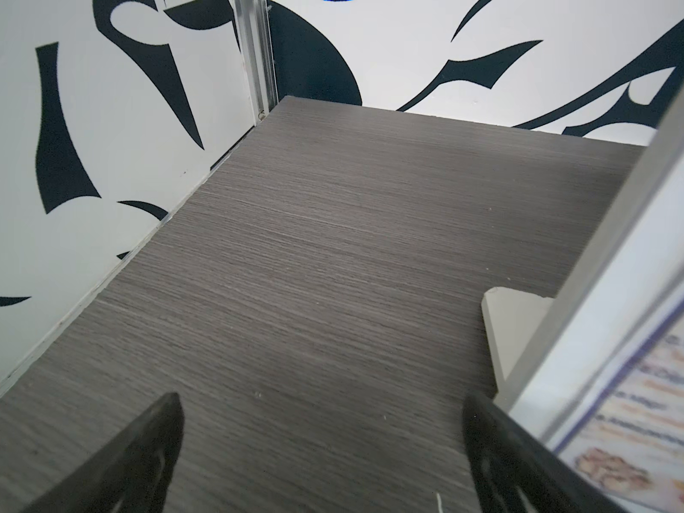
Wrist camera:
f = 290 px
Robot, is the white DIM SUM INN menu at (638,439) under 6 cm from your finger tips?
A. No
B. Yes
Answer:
A.
